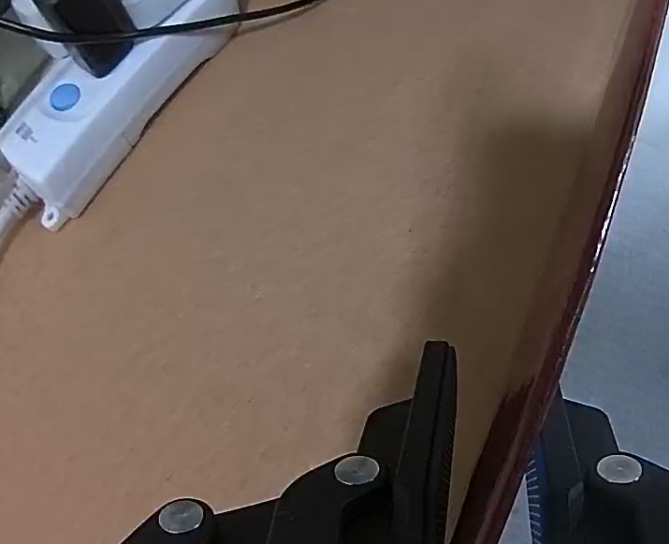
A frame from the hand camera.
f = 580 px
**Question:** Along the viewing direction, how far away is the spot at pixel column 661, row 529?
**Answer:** Depth: 2.4 inches.

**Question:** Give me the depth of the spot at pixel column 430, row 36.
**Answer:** 8.8 inches.

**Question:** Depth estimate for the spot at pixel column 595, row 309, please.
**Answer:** Roughly 6.7 inches from the viewpoint.

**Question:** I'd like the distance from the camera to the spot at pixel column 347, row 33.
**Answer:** I'd say 9.1 inches.

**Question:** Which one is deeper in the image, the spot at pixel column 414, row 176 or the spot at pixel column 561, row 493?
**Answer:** The farther one is the spot at pixel column 414, row 176.

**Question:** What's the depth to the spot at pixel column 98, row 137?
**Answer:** About 8.4 inches from the camera.

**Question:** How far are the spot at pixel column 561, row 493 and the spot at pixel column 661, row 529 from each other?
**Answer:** Close to 0.6 inches.

